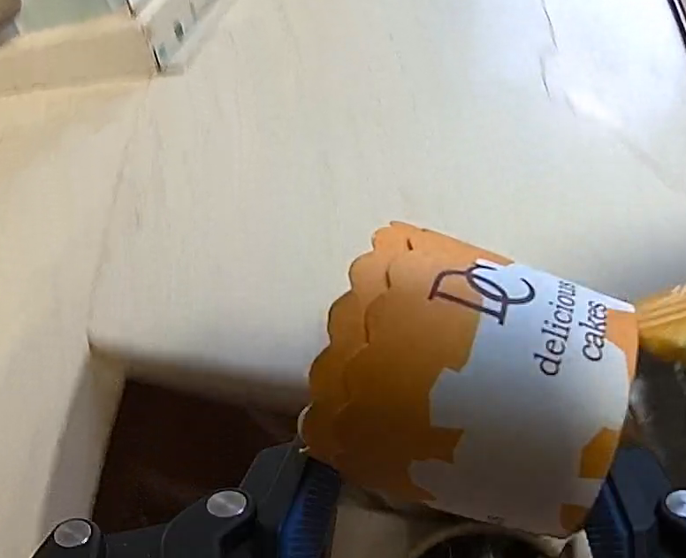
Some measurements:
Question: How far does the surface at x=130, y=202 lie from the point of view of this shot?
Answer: Around 11.9 inches

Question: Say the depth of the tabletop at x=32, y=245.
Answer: Around 11.9 inches

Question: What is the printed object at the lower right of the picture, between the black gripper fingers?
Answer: a paper cake cup

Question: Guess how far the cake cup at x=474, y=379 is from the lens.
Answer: Around 3.2 inches

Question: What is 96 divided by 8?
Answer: 96 divided by 8 is 12.

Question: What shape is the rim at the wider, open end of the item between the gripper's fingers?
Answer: scalloped, with wavy edges

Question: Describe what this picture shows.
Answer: A black robotic gripper is at an orange and white paper cake cup, with a pale surface behind it.

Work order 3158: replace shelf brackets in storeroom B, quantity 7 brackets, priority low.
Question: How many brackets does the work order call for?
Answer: 7 brackets

